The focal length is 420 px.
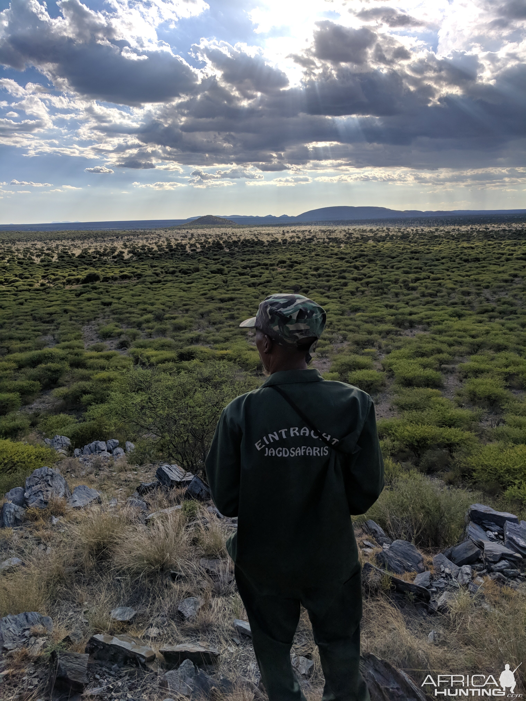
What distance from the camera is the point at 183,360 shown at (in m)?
14.0

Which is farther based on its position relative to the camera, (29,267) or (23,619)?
(29,267)

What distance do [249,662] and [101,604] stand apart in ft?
4.24

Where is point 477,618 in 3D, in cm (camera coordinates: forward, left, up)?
(303, -156, -195)

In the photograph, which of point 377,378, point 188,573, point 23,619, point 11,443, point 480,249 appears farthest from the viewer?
point 480,249

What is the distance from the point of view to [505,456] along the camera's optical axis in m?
6.79

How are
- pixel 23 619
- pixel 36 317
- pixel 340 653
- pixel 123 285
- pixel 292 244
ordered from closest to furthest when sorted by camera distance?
pixel 340 653 < pixel 23 619 < pixel 36 317 < pixel 123 285 < pixel 292 244

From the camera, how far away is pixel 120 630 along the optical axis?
321cm

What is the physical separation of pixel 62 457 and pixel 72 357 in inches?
298

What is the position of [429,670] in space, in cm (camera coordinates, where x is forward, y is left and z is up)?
(262, -105, -201)

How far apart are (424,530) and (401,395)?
20.1 feet

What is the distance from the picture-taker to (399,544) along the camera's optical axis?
412cm

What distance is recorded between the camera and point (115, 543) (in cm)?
414

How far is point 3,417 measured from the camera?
9.88 metres

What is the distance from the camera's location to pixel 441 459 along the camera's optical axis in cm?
738

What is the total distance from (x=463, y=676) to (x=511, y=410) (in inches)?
313

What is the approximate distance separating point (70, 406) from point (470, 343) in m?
12.7

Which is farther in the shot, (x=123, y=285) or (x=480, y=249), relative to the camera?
(x=480, y=249)

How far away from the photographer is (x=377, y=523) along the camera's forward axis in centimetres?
478

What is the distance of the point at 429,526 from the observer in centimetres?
462

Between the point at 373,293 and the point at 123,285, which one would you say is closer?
the point at 373,293

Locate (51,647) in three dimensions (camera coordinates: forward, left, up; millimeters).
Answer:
(2793, 1419, -1992)

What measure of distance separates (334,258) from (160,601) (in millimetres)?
40709
